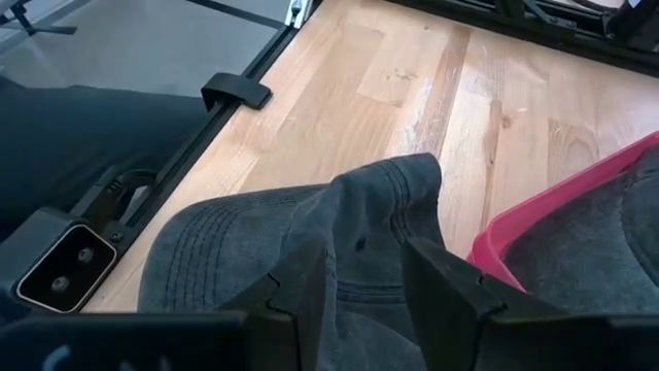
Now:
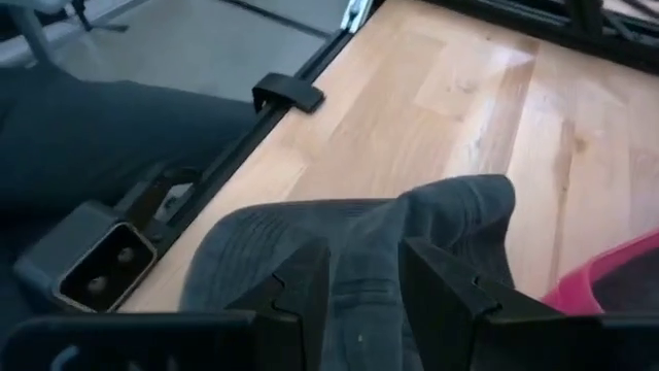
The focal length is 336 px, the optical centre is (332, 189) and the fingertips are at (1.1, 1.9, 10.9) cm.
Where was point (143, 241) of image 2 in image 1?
[103, 241]
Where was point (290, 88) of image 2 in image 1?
[238, 86]
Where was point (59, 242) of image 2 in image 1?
[16, 248]
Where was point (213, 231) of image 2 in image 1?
[168, 226]
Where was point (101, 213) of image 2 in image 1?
[56, 218]
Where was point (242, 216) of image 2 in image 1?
[195, 211]
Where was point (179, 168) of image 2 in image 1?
[132, 171]
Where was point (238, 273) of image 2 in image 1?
[192, 261]
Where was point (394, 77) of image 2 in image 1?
[338, 70]
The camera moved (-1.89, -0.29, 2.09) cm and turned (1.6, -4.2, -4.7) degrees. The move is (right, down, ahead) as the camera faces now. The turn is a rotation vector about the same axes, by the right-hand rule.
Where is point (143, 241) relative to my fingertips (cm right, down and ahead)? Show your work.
Same point in image 1: (103, 241)
Lens distortion: small, but there's too little parallax to triangulate reliably
Depth ≈ 17.9 cm
Right of the camera = (x - centre x) * depth / focal length = (143 - 332) * 17.9 / 336 = -10.1 cm
Down from the camera = (y - centre y) * depth / focal length = (241 - 189) * 17.9 / 336 = 2.8 cm
Offset = (right, down, depth) - fingertips = (-10.1, 2.8, 17.9) - (1.1, 1.9, 10.9) = (-11.2, 0.9, 7.0) cm
If I closed now, would that point be between the fingertips? no
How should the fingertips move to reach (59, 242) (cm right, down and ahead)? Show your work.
Same point in image 1: (16, 248)
Lens distortion: small
Without the rotation = (16, 248) rotated by (-1.6, 4.2, 4.7) degrees = (55, 230)
Shift in y = 230 - 242 = -12 px
Pixels from centre = 230 - 189 = 41 px
Depth = (focal length * move down - pixels from centre * move ahead) / shift = (336 * (-0.29) - 41 * 2.09) / (-12) = (-97.44 - 85.69) / (-12) = -183.13 / (-12) = 15.3 cm
Right of the camera ≈ -12.6 cm
Down from the camera ≈ 2.5 cm
Offset = (right, down, depth) - fingertips = (-12.6, 2.5, 15.3) - (1.1, 1.9, 10.9) = (-13.7, 0.6, 4.4) cm
If I closed now, would that point be between the fingertips? no
